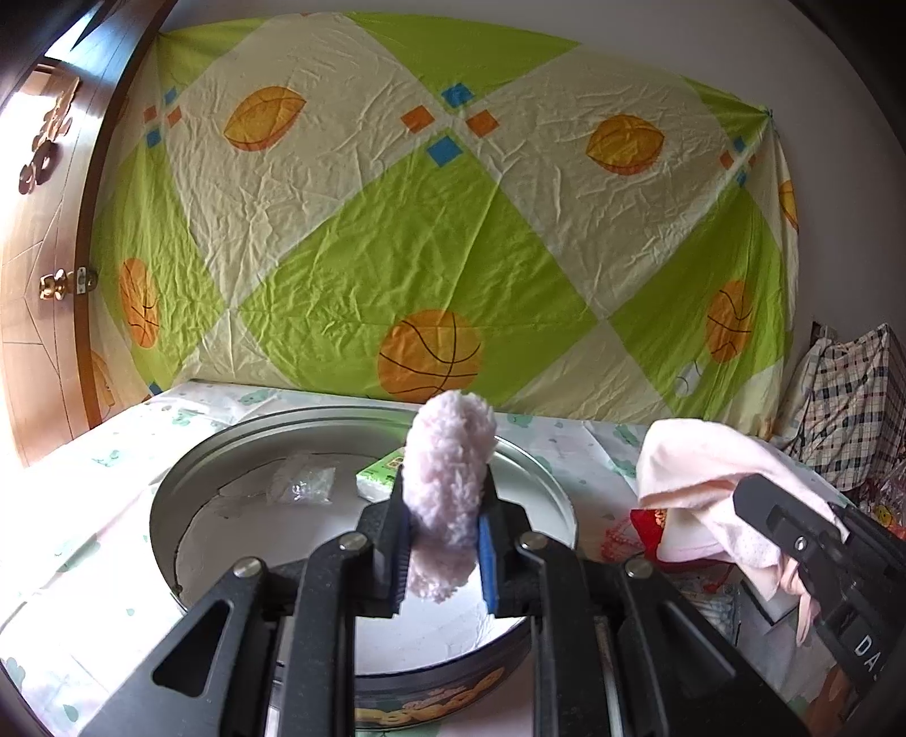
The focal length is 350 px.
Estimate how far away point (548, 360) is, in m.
0.498
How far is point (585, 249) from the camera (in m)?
0.432
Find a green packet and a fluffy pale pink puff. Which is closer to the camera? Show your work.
Green packet: at (375, 479), depth ≈ 26.9 cm
Fluffy pale pink puff: at (451, 444), depth ≈ 10.3 cm
Comparison: 10.3 < 26.9
Closer to the camera: fluffy pale pink puff
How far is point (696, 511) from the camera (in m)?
0.108
